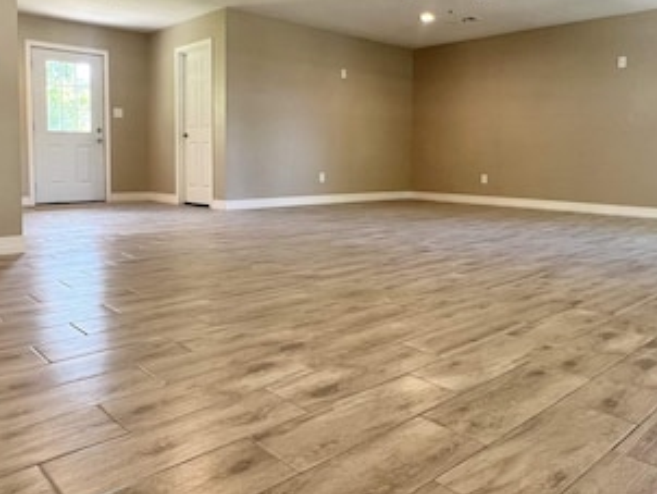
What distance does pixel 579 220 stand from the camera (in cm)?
631

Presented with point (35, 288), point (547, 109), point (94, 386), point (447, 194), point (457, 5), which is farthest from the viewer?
point (447, 194)

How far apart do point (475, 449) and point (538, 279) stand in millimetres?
2083

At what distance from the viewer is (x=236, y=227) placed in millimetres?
5435

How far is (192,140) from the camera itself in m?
7.44

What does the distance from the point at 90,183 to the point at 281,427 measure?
708 centimetres

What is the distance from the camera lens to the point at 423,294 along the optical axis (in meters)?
2.94

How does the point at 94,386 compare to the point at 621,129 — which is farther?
the point at 621,129

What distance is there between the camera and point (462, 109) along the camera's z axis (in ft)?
27.3

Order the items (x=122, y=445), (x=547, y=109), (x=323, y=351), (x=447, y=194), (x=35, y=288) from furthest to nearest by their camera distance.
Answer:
(x=447, y=194) → (x=547, y=109) → (x=35, y=288) → (x=323, y=351) → (x=122, y=445)

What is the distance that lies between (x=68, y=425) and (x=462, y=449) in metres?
1.00

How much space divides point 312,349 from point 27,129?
642 cm

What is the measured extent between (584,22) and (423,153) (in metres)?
2.99

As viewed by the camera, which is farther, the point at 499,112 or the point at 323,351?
the point at 499,112

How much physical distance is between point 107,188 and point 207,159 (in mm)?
1691

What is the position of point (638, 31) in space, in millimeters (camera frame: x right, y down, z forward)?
(3654, -2560, 6510)

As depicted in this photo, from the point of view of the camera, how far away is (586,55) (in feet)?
22.9

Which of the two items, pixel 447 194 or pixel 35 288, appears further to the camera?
pixel 447 194

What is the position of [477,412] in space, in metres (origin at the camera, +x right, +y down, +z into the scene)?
(0.41, 0.45, 1.62)

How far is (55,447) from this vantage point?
142cm

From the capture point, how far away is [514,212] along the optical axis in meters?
7.13

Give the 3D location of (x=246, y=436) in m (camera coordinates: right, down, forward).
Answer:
(-0.20, 0.47, 1.48)

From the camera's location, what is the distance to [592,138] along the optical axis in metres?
7.04
